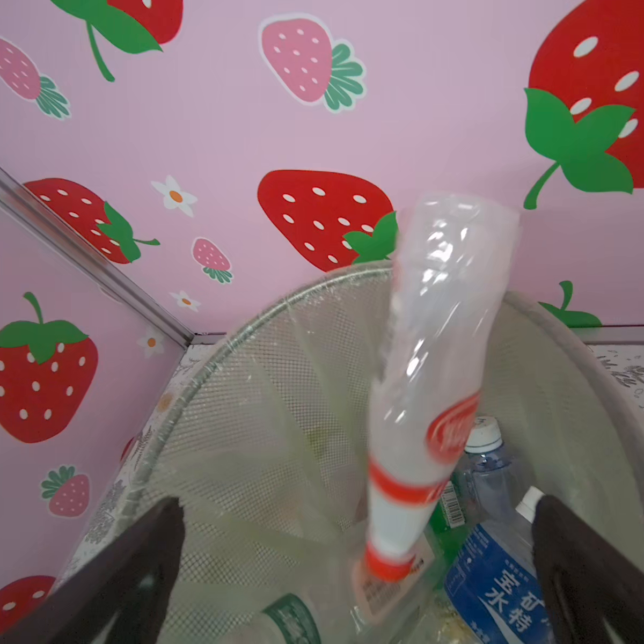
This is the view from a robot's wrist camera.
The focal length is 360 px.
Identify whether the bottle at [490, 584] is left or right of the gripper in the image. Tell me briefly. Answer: With the gripper as reference, the bottle at [490, 584] sits to the right.
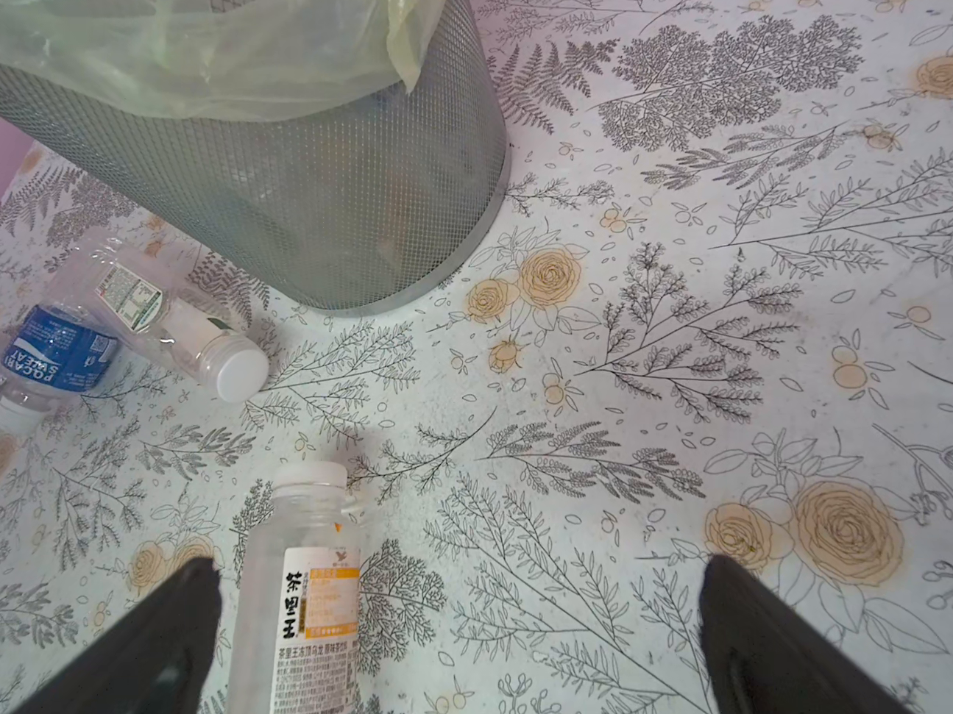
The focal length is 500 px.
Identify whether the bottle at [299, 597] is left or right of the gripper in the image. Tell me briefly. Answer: With the gripper as reference, the bottle at [299, 597] sits to the left.
